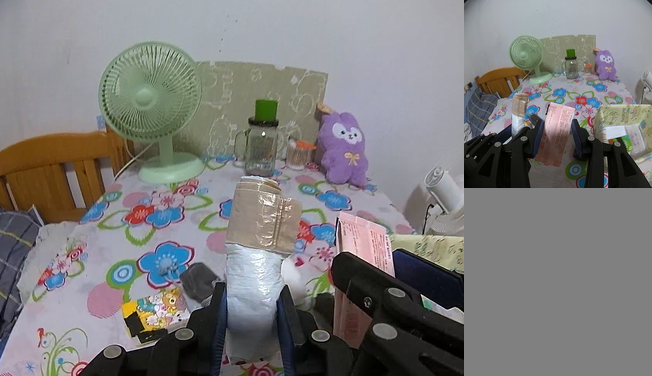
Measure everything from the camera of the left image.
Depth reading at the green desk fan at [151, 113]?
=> 435 millimetres
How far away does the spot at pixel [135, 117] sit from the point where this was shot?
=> 435 millimetres
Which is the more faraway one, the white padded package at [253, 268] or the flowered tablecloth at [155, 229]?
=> The flowered tablecloth
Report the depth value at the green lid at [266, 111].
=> 526 millimetres
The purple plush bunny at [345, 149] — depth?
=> 562 millimetres
